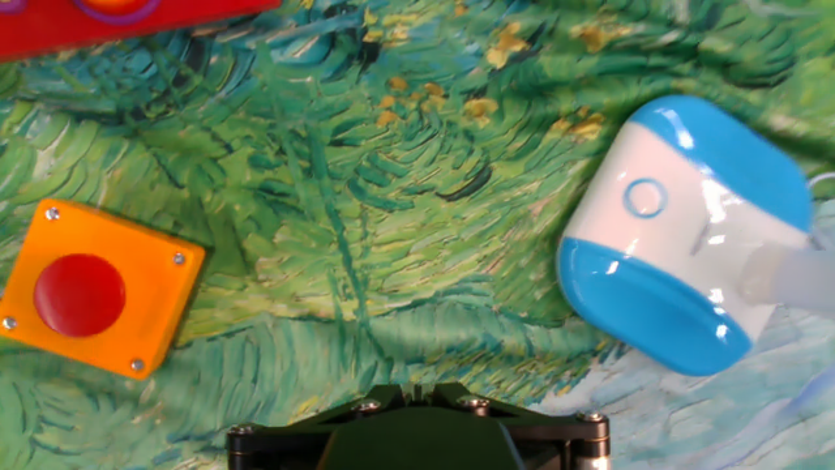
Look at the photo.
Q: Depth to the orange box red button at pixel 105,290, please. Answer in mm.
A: Maybe 281 millimetres.
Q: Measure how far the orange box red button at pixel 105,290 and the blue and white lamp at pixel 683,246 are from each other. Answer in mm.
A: About 340 millimetres apart.
